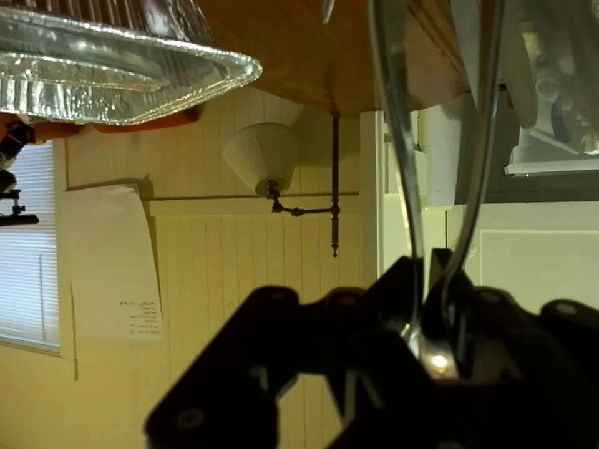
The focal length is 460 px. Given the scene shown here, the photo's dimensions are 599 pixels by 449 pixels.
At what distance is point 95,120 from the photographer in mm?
450

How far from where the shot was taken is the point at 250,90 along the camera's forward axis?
183.6 centimetres

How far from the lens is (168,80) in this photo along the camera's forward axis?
0.318 meters

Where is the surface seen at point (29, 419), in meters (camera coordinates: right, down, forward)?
(-1.639, 1.192, 2.930)

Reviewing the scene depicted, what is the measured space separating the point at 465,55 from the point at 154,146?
1.996 metres

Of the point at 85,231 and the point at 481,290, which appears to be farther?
the point at 85,231

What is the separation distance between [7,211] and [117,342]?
83.3 cm

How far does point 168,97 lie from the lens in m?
0.381

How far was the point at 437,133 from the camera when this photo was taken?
1067mm

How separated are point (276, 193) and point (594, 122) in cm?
121.7

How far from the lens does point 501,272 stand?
114.5 centimetres

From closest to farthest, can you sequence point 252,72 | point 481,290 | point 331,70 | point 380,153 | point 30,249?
1. point 481,290
2. point 252,72
3. point 331,70
4. point 380,153
5. point 30,249

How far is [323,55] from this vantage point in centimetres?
46.7

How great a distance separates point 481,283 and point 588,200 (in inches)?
12.84

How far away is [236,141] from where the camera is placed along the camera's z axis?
5.191 ft

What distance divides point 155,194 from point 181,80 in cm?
190.9

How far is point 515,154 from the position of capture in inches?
34.62

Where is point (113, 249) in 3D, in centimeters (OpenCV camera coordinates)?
(-92.4, 12.3, 236.7)

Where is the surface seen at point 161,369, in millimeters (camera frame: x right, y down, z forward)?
(-669, 709, 2292)

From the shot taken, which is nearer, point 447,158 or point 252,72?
point 252,72

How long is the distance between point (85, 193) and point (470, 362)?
2.579m

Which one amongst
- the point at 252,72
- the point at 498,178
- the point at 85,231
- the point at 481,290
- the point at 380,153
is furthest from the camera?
the point at 85,231

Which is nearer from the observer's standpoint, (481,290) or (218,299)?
(481,290)
